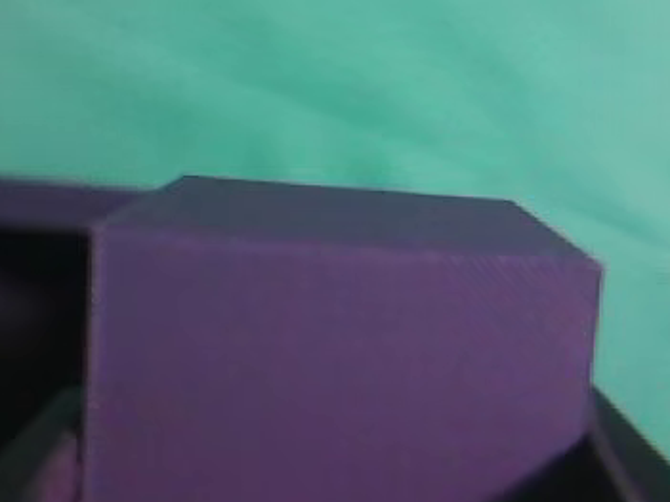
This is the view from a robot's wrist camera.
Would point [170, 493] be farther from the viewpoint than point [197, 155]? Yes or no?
No
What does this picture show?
A close-up of a purple, box-like object with a flat front and a sloping top, in front of a blurry green surface.
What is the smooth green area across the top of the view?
A plain green background surface, possibly cloth
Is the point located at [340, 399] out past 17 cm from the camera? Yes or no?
No
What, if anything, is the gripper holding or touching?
It isn't clear from this view whether the gripper is holding or touching anything.
